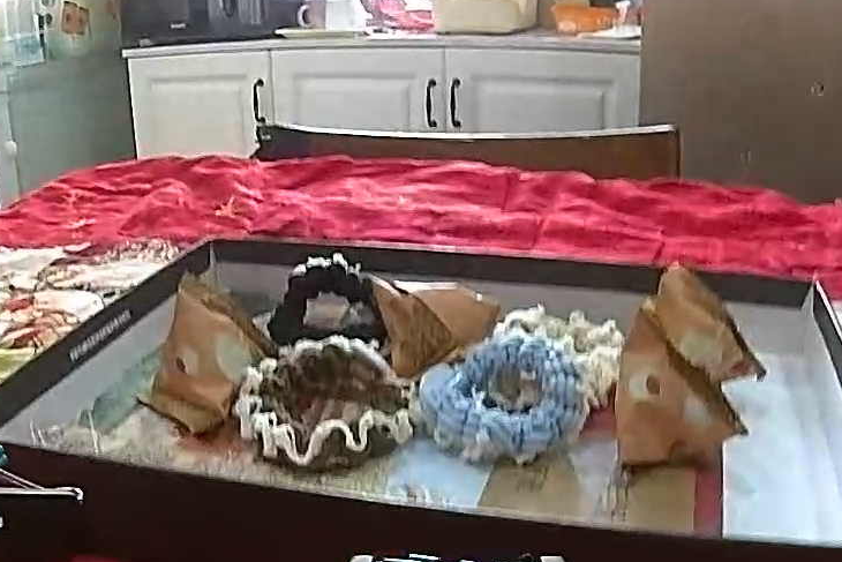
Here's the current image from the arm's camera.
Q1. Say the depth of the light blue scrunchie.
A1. It's about 312 millimetres away.

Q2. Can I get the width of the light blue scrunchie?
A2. About 60 millimetres, judging by the image.

